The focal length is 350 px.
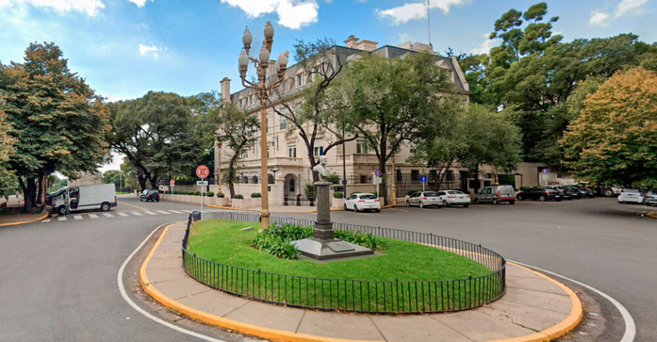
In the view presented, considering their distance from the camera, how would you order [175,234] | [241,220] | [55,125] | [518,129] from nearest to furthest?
[175,234]
[241,220]
[55,125]
[518,129]

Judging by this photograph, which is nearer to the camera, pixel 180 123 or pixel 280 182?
pixel 280 182

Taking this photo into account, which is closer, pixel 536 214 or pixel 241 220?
pixel 241 220

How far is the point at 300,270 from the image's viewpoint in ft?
26.2

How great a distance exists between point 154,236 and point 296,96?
19.1m

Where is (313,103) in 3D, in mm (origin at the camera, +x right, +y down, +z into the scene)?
(-1161, -5109, 26172)

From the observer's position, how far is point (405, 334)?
5305 mm

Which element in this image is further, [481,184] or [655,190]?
[481,184]

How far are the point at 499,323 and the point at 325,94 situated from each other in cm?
2184

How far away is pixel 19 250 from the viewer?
1208 cm

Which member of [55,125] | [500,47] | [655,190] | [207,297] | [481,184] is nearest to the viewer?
[207,297]

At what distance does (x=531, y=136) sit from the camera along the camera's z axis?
49.7m

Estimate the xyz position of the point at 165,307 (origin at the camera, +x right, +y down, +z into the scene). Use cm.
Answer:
(-313, 262, 668)

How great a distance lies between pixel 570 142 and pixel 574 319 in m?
24.2

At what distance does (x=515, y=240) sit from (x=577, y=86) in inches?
1514

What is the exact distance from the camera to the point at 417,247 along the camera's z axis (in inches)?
422

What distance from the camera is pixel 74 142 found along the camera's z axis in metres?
23.8

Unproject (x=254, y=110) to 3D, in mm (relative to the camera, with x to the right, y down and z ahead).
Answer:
(-9492, -7770, 44781)

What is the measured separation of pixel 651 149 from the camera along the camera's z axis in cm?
2133

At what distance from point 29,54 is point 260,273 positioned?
88.4ft

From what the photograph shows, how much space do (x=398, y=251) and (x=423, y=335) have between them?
15.7 ft

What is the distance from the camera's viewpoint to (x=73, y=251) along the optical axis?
11.9 m

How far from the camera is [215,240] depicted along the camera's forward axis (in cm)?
1181
